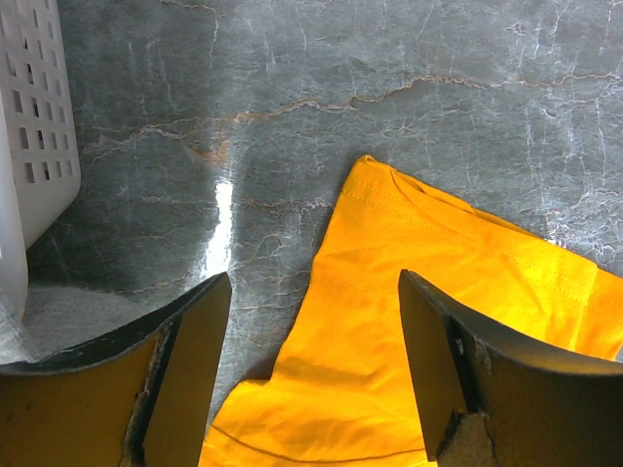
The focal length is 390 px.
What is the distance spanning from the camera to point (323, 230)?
0.192 meters

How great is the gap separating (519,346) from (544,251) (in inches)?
5.31

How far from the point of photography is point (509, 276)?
0.644 ft

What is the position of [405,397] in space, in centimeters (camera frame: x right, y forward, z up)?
(4.9, 20.1, -8.5)

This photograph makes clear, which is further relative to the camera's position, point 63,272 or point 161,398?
point 63,272

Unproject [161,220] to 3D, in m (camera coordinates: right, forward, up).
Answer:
(-0.072, 0.189, 0.006)

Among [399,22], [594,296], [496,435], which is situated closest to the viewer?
[496,435]

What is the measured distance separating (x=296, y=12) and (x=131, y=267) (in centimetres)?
14.3

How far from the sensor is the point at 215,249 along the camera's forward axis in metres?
0.192

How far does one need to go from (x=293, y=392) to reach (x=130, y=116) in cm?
15.1

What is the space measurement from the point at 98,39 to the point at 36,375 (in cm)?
17.2

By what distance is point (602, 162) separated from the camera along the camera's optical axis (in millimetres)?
190

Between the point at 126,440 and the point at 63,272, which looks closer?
the point at 126,440

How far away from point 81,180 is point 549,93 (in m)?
0.226

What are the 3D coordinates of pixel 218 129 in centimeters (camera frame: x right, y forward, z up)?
(-4.3, 18.1, 4.8)

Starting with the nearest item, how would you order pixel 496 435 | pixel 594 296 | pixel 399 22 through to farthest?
pixel 496 435
pixel 399 22
pixel 594 296

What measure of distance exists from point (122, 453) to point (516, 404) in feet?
0.228

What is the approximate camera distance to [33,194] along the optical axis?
12.4 cm

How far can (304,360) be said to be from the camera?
0.186 m

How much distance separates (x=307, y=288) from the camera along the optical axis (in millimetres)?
198

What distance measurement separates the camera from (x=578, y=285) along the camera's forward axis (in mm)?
196

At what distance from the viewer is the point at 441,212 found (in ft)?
0.618

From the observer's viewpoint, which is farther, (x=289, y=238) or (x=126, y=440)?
(x=289, y=238)
